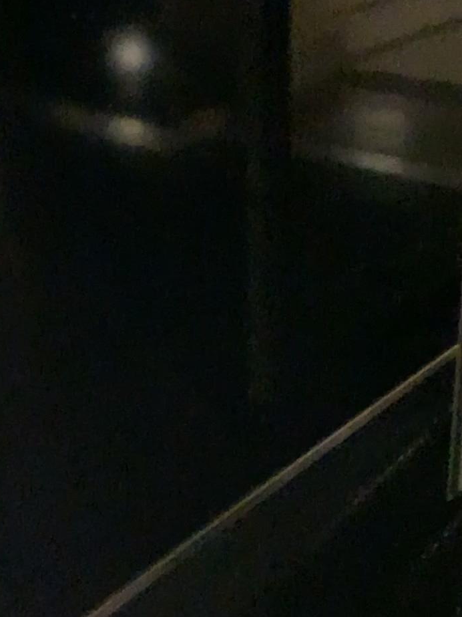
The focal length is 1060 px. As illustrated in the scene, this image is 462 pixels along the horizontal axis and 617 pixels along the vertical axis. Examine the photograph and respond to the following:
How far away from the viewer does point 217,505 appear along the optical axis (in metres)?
1.59

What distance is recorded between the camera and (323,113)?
58.7 inches

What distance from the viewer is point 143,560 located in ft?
4.84

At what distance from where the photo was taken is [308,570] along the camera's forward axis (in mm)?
1740

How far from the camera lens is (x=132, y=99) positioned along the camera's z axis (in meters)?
1.21

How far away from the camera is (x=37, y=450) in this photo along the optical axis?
124cm
